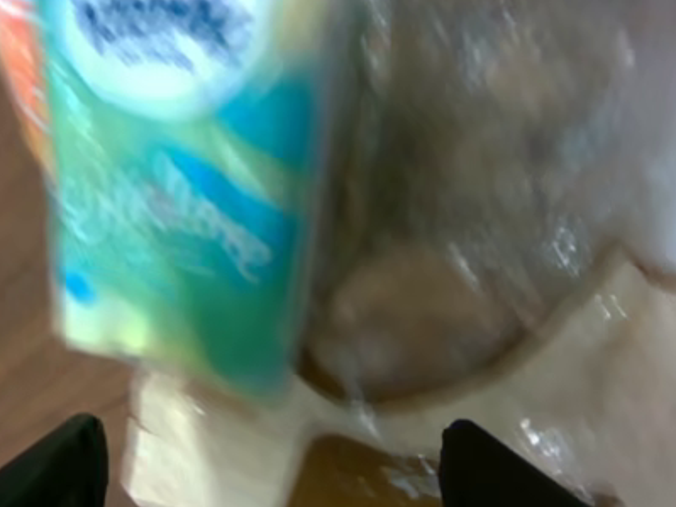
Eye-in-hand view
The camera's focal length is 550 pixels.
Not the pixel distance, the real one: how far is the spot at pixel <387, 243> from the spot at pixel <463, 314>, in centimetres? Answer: 2.2
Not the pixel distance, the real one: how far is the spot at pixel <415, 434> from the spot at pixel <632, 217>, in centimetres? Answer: 6.2
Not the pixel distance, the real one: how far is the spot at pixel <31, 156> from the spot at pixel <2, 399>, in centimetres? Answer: 7.8
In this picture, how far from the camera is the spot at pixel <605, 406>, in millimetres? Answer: 122
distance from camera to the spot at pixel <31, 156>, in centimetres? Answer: 14.3
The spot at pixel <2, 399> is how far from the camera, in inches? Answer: 6.4
